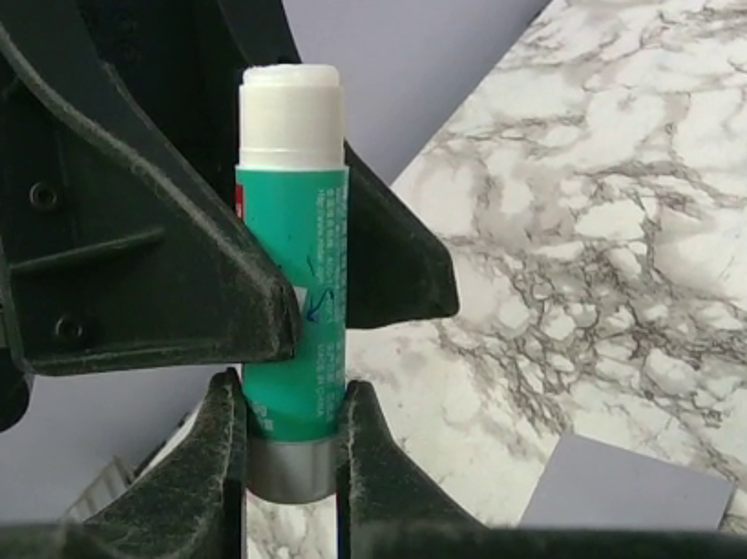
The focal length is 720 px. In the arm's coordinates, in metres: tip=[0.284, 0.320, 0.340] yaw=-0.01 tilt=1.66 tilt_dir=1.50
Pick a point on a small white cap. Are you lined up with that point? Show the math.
Small white cap: at (289, 105)
Spot straight below the gripper: (309, 396)
Offset right in the picture ≈ 0.034 m (as if seen from straight overhead; perspective puts the point's pixel left of the landing spot)
Offset up in the picture ≈ 0.008 m
Picture right, in the arm's axes = (cos(yaw), sin(yaw)) = (cos(-0.01), sin(-0.01)) = (1.000, -0.010)
Picture up, in the arm's axes = (-sin(yaw), cos(yaw)) = (0.010, 1.000)
Move = offset right × picture right + offset up × picture up = 0.034 × (1.000, -0.010) + 0.008 × (0.010, 1.000) = (0.034, 0.008) m
New position = tip + move = (0.284, 0.320) + (0.034, 0.008) = (0.318, 0.328) m
Length of the move = √(0.034² + 0.008²) = 0.035 m
Lined up (within 0.02 m)? 0.035 ≥ 0.02, so no
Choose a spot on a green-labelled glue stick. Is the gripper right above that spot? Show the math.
Green-labelled glue stick: at (289, 174)
Spot straight below the gripper: (309, 396)
Offset right in the picture ≈ 0.029 m (as if seen from straight overhead; perspective puts the point's pixel left of the landing spot)
Offset up in the picture ≈ 0.002 m
Picture right, in the arm's axes = (cos(yaw), sin(yaw)) = (cos(-0.01), sin(-0.01)) = (1.000, -0.010)
Picture up, in the arm's axes = (-sin(yaw), cos(yaw)) = (0.010, 1.000)
Move = offset right × picture right + offset up × picture up = 0.029 × (1.000, -0.010) + 0.002 × (0.010, 1.000) = (0.029, 0.002) m
New position = tip + move = (0.284, 0.320) + (0.029, 0.002) = (0.313, 0.322) m
Length of the move = √(0.029² + 0.002²) = 0.029 m
Lined up (within 0.02 m)? 0.029 ≥ 0.02, so no
